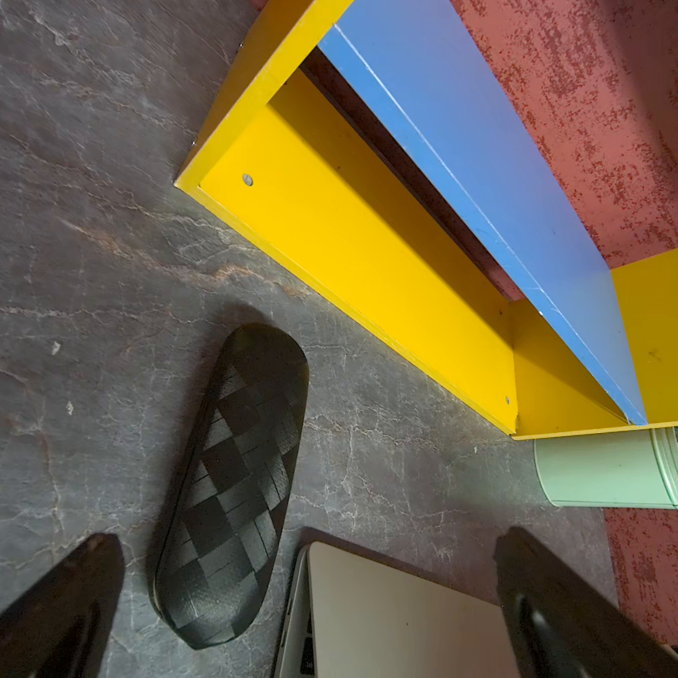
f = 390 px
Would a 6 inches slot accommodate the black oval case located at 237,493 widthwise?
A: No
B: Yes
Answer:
B
